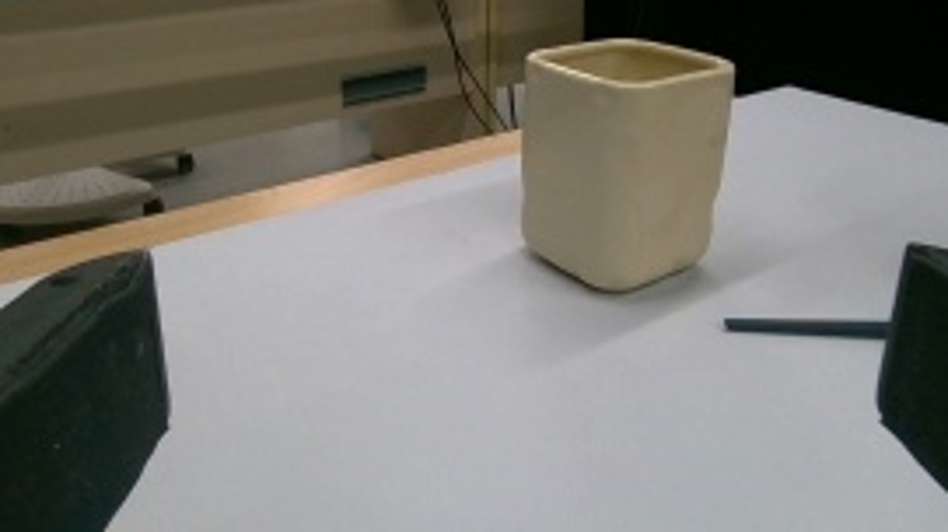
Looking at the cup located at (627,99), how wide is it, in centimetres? Somewhere near 9.9 centimetres.
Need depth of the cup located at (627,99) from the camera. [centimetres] Depth: 32.7 centimetres.
